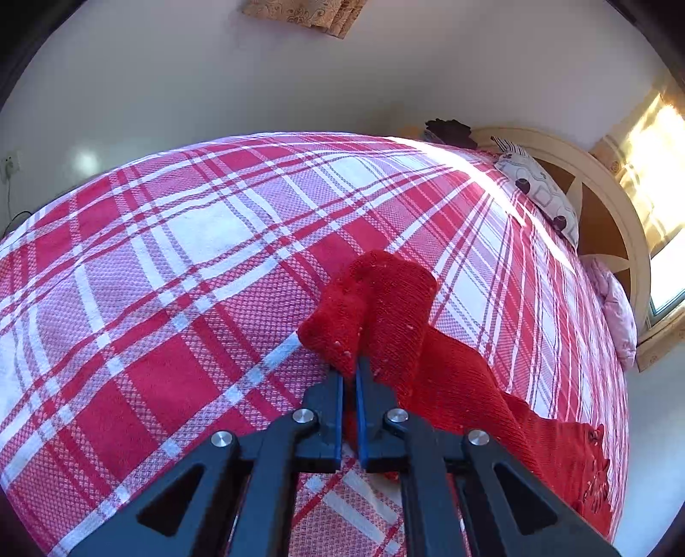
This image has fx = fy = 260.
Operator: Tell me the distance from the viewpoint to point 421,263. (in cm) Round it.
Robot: 21 cm
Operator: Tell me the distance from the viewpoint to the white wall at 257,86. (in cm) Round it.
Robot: 72 cm
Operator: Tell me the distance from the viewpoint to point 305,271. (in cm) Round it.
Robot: 15 cm
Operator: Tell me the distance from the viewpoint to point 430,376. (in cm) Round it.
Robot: 13 cm
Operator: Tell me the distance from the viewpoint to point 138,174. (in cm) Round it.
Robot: 13 cm
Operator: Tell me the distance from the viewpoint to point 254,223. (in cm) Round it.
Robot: 15 cm
